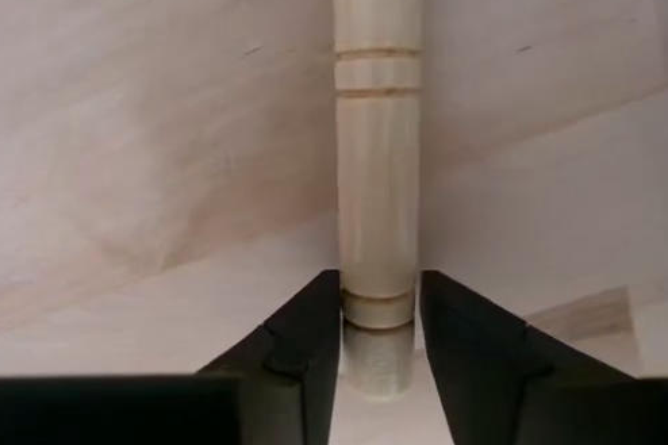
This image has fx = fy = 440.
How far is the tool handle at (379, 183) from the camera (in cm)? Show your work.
Physical span: about 1.7 cm
Endpoints: (337, 183), (418, 183)
Span in pixels = 418 - 337 = 81 px
Depth = focal length * physical span / span in pixels = 440 * 1.7 / 81 = 9.2 cm
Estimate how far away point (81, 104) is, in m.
0.11
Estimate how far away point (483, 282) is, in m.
0.12
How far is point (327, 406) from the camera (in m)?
0.09
